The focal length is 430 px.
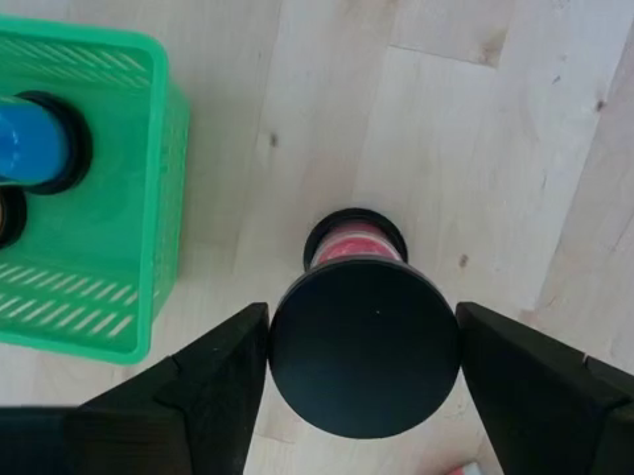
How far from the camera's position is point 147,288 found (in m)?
0.148

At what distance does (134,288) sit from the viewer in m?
0.202

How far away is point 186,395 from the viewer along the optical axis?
0.201ft

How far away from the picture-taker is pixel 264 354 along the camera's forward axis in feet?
0.319

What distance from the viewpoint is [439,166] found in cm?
18.4

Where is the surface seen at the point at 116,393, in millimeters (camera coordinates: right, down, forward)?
(-29, 23, 62)

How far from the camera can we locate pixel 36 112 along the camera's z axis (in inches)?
6.83

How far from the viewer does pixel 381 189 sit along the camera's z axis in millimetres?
189

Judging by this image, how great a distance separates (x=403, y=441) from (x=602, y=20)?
0.204 metres

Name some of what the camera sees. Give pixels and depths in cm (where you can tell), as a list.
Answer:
- green tray [152,198]: 14.2 cm
- small hourglass [355,244]

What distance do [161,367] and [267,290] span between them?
0.132m

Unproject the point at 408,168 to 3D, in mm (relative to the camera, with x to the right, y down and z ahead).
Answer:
(40, -30, 186)

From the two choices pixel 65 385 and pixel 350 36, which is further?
pixel 65 385

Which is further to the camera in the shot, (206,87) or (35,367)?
(35,367)

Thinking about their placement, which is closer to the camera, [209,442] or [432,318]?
[209,442]

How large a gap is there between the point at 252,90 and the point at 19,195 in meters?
0.124

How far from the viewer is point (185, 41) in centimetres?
18.6

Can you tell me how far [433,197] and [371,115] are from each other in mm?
44
